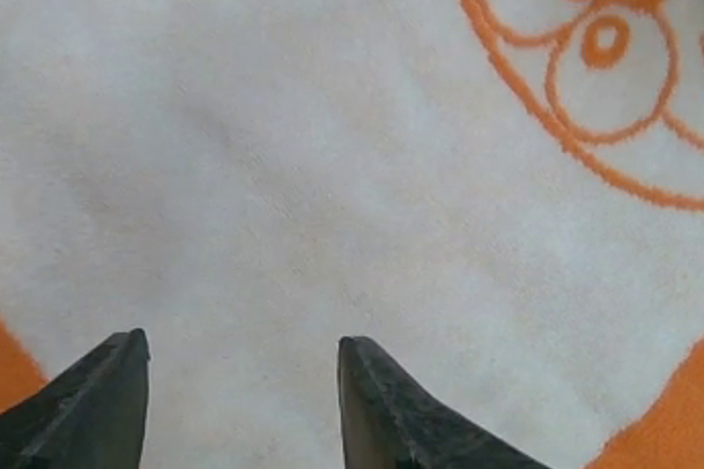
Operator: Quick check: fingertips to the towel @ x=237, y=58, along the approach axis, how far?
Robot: Approximately 12.7 cm
